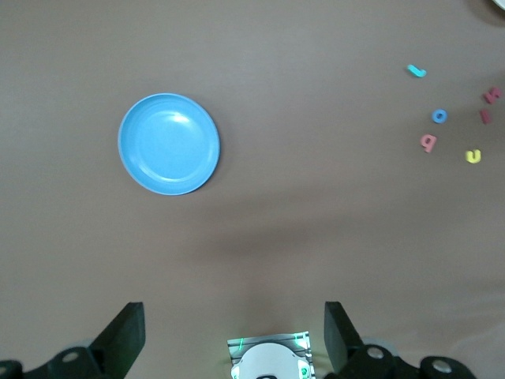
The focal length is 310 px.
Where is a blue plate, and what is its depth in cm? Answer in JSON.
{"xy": [169, 137], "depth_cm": 60.9}
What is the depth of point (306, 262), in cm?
67.4
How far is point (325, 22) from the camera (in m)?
0.556
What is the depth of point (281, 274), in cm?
68.3
